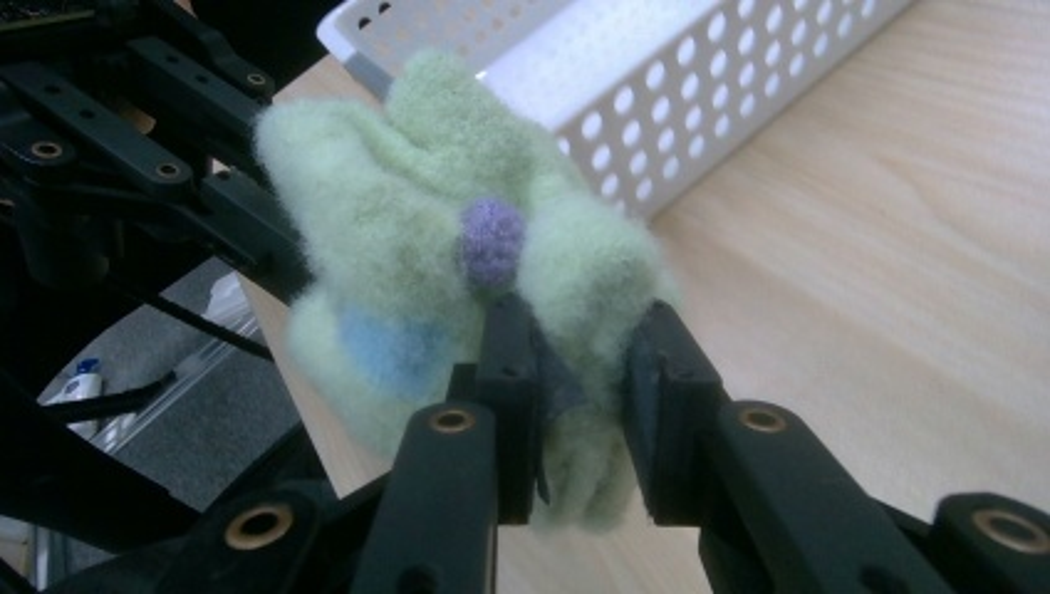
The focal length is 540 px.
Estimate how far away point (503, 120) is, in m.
0.098
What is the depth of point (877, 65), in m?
0.245
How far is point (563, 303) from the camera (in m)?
0.087
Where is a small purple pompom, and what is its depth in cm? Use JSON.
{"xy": [494, 223], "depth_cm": 9.0}
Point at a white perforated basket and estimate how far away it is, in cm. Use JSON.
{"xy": [655, 80], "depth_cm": 18.9}
